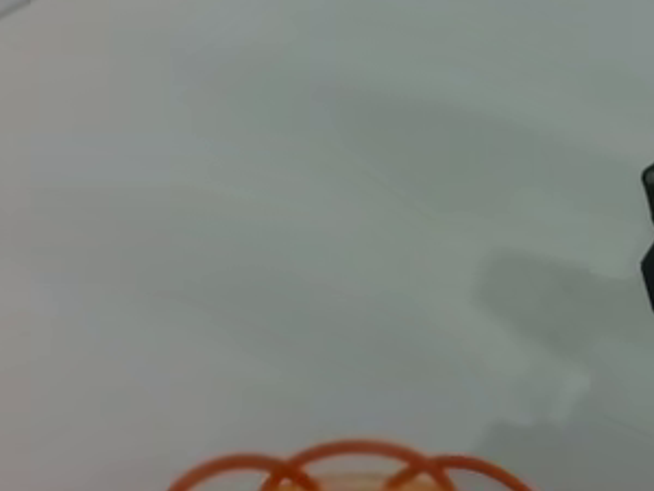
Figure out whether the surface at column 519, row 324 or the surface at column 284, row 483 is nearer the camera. the surface at column 284, row 483
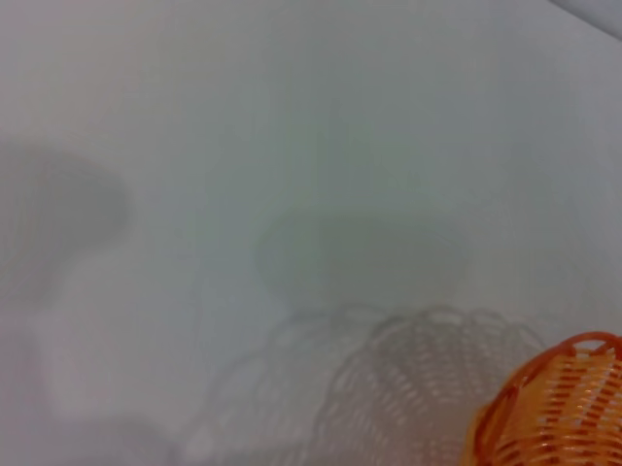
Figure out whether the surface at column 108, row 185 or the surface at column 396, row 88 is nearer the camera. the surface at column 108, row 185
